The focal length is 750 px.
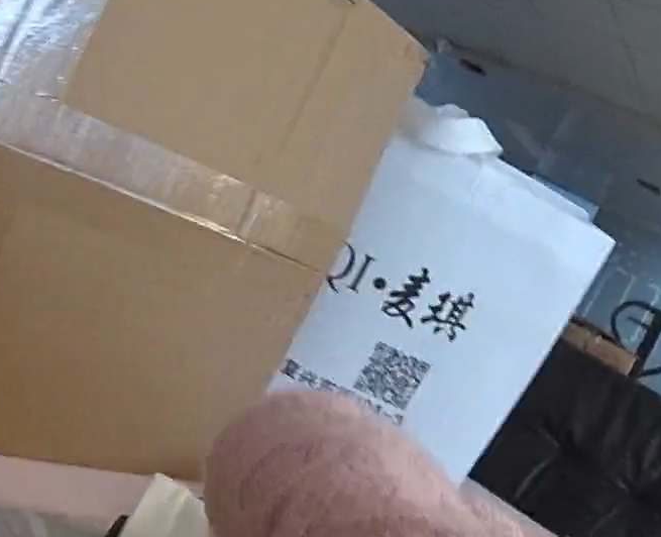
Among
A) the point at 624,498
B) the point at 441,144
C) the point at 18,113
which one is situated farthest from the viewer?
the point at 624,498

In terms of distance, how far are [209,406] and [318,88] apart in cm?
17.9

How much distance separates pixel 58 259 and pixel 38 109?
0.068 meters

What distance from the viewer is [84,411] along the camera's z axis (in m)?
0.353

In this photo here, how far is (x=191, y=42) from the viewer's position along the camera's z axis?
318mm

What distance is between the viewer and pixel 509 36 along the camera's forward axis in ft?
16.462

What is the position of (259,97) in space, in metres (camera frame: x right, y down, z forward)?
(-0.034, -0.082, 0.353)

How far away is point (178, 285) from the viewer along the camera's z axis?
36.2cm

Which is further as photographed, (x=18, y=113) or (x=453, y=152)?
(x=453, y=152)

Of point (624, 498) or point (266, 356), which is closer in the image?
point (266, 356)

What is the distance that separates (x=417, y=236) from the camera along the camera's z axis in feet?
1.700

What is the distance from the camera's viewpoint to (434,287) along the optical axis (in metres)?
0.531

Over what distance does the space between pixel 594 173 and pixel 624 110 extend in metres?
0.766

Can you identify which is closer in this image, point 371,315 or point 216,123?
point 216,123

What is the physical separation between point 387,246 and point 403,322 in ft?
0.193

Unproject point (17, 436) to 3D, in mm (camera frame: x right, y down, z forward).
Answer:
(-151, 76, 333)

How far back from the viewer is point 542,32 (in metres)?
4.639

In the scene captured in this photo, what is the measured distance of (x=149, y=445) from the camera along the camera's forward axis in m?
0.388

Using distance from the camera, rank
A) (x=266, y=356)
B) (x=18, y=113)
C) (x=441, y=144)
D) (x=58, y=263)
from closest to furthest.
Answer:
(x=18, y=113) < (x=58, y=263) < (x=266, y=356) < (x=441, y=144)

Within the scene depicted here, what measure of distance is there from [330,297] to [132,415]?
196mm

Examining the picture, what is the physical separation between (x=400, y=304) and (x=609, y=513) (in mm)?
1140

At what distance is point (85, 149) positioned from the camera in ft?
0.997

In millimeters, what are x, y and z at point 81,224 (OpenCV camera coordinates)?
(-108, -21, 316)
